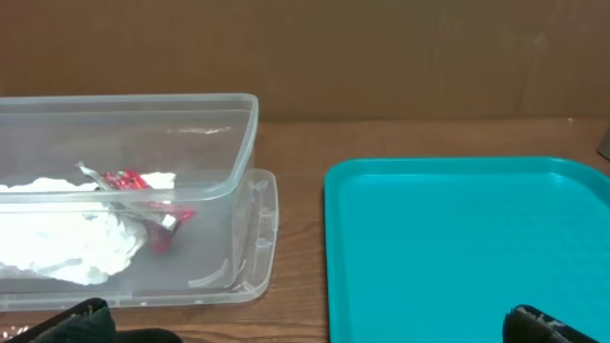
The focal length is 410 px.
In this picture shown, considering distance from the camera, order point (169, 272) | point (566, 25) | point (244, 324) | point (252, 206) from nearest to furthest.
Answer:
point (244, 324) → point (169, 272) → point (252, 206) → point (566, 25)

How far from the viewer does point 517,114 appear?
2.015ft

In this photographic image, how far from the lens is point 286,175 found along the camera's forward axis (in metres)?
0.48

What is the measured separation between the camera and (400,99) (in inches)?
23.63

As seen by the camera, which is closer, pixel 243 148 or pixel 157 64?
pixel 243 148

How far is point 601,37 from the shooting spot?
1.829 feet

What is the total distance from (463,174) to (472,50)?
0.20 metres

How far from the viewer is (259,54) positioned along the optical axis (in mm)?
568

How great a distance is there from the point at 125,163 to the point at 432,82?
42.1cm

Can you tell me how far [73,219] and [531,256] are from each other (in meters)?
0.36

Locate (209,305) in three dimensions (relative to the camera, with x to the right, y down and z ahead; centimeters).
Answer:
(-7.3, 10.3, 31.1)

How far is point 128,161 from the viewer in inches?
17.46

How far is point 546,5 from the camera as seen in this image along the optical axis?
536 mm

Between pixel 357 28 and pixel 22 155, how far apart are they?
42.4 centimetres

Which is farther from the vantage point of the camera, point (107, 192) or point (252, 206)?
point (252, 206)

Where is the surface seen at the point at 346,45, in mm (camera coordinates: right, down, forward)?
(57, -172, 561)

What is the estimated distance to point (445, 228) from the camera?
0.39 meters

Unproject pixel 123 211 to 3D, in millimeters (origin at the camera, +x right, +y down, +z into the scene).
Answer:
(-118, 26, 268)

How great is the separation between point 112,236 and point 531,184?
42.1cm

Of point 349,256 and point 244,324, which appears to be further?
point 349,256

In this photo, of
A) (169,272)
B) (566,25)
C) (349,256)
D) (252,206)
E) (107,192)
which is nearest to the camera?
(107,192)

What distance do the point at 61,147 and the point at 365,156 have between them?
0.34 meters

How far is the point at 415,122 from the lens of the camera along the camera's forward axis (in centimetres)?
60.3
